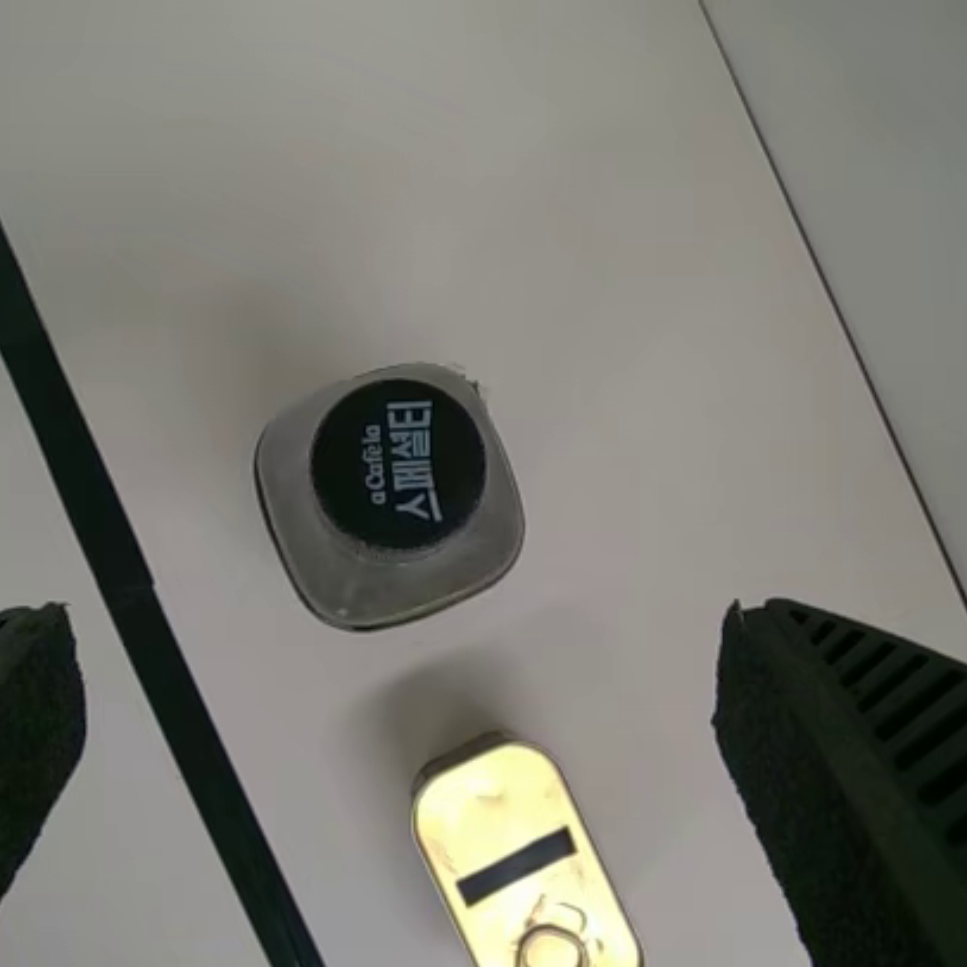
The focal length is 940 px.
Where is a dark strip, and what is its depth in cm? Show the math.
Pixel: (557, 844)
Edge pixels: (461, 895), (571, 839)
Apparent size = sqrt((571 - 461)**2 + (895 - 839)**2) = 123 px
Physical size ~ 4.2 cm
Distance from the camera = focal length * physical size / apparent size = 940 * 4.2 / 123 = 32.1 cm
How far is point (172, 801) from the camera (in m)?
0.351
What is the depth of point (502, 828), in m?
0.319
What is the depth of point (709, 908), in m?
0.373
